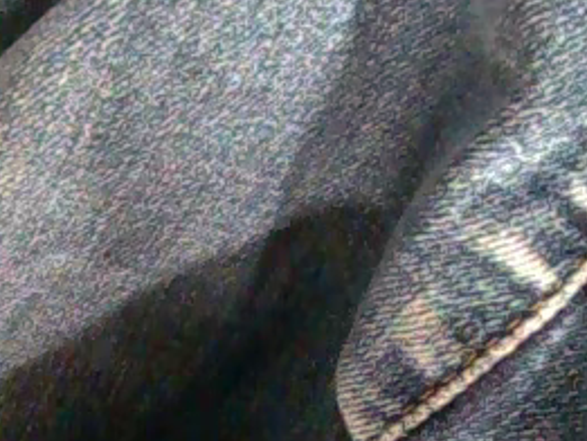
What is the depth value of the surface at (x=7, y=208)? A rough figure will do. Depth: 0.11 m.
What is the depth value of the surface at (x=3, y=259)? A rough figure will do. Depth: 0.11 m.
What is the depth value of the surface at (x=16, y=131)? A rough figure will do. Depth: 0.10 m.
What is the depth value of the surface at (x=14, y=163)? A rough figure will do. Depth: 0.11 m.
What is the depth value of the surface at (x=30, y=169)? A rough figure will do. Depth: 0.11 m.
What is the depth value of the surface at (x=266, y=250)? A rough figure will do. Depth: 0.12 m.
